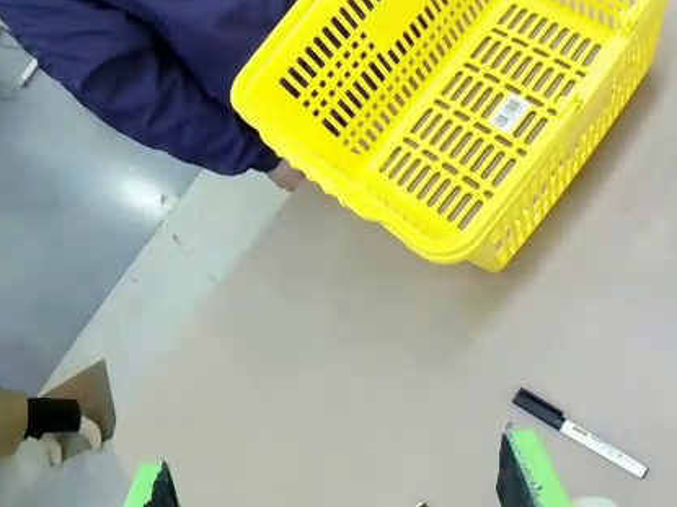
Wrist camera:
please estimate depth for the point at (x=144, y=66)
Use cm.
66.0
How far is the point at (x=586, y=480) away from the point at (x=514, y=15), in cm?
48.9
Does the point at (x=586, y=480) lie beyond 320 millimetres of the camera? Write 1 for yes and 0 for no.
1
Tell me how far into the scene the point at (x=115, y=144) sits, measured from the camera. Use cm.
231.1
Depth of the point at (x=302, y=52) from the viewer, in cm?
49.7
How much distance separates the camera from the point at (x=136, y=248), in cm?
207.1
